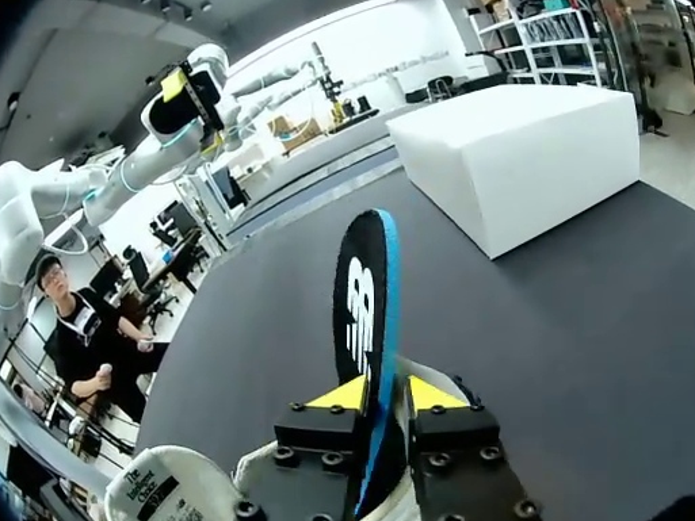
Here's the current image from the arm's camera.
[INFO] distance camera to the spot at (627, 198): 24cm
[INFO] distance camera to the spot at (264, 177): 425cm
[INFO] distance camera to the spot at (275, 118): 389cm
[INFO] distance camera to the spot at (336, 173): 105cm
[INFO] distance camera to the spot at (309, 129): 404cm
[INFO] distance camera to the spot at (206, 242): 239cm
